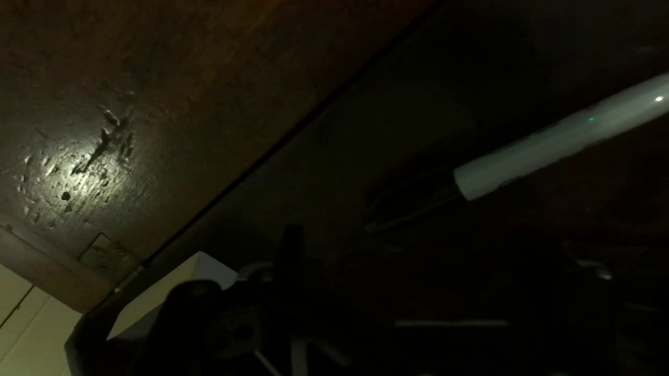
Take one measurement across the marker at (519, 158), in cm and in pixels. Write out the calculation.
True size ≈ 1.4 cm
Edges: (513, 142), (526, 174)
Size in the image = √((526 - 513)² + (174 - 142)²) = 35 px
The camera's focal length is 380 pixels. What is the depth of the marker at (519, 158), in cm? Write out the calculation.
Depth = focal length · true size / size in the image = 380 · 1.4 / 35 = 15.2 cm
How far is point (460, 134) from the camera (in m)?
0.17
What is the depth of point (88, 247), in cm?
24.9
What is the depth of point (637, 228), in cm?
19.5
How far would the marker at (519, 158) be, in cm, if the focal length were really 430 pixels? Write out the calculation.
Depth = focal length · true size / size in the image = 430 · 1.4 / 35 = 17.2 cm
